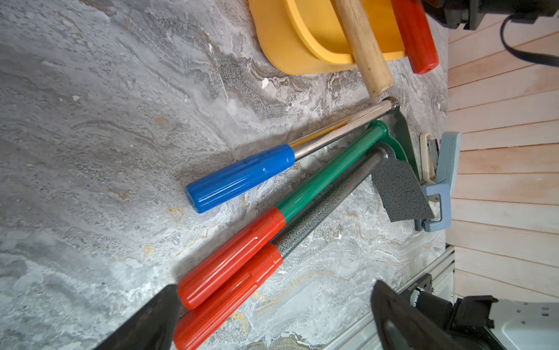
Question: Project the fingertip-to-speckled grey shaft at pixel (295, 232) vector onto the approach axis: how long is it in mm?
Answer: 106 millimeters

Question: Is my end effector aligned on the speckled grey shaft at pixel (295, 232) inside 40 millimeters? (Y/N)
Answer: N

